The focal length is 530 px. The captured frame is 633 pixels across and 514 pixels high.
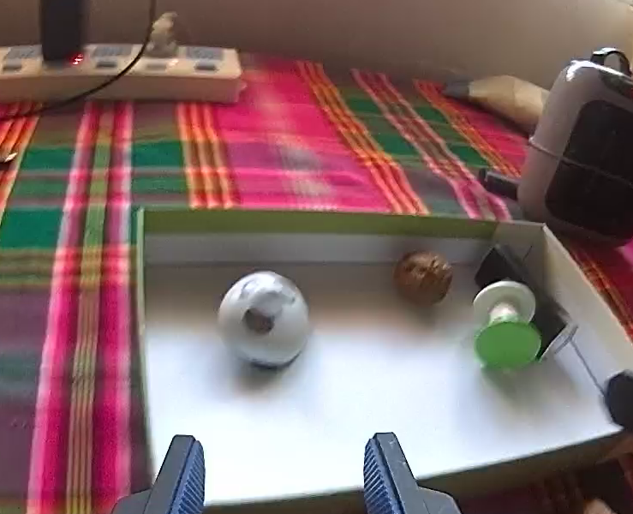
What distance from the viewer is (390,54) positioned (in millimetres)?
600

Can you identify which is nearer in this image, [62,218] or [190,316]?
[190,316]

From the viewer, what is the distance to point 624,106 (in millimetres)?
316

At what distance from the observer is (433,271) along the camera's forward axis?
26.5 centimetres

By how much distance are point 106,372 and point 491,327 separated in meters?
0.174

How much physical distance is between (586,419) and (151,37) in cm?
43.1

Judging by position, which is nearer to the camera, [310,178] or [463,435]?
[463,435]

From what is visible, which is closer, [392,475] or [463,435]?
[392,475]

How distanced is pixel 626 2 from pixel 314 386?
0.737 m

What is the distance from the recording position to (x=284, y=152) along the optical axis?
1.226ft

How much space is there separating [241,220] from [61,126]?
0.652 ft

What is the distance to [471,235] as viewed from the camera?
0.980 ft

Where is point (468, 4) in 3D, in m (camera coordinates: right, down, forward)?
(0.189, -0.313, 0.580)

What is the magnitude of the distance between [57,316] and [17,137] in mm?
188

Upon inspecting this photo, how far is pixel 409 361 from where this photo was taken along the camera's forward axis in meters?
0.245

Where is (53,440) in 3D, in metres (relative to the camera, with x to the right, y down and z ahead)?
(-0.100, 0.068, 0.173)

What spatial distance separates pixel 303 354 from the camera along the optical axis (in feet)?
0.767

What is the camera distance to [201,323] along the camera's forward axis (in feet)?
0.768

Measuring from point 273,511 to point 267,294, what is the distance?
99 millimetres

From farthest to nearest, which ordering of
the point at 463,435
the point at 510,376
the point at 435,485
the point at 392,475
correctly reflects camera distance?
the point at 510,376, the point at 463,435, the point at 435,485, the point at 392,475

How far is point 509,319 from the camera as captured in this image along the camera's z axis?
0.237m

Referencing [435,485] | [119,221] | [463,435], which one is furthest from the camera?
[119,221]

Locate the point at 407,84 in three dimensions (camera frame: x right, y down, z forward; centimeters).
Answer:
(10.5, -19.8, 57.7)
